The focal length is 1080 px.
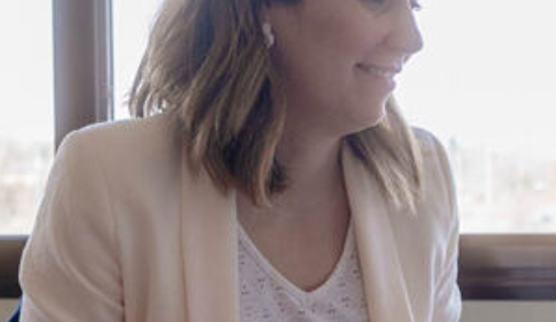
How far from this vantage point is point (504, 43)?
90.1 inches

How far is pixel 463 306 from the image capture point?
2.21 m

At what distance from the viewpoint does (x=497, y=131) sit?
2297 millimetres

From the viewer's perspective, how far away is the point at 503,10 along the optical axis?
2286 mm

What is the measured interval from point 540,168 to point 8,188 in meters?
1.19

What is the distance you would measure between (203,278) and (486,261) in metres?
0.94

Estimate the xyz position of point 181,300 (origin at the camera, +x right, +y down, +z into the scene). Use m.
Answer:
(-0.13, 0.18, 1.43)

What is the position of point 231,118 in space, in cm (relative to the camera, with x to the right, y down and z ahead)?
(-7, -6, 156)

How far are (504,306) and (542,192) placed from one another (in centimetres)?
27

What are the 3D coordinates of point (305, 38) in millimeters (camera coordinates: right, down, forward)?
(43, -184, 1627)

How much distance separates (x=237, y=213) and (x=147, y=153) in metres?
0.15

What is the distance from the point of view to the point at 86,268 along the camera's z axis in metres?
1.41

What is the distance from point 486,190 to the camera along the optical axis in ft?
7.53

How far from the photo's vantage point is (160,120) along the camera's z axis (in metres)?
1.58

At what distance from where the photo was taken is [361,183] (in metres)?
1.61

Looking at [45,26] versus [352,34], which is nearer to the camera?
[352,34]

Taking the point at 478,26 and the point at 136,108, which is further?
the point at 478,26

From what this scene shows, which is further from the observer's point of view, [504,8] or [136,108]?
[504,8]

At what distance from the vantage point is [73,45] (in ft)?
7.93

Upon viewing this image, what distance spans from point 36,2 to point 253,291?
1.22 meters

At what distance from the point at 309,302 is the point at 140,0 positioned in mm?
1144
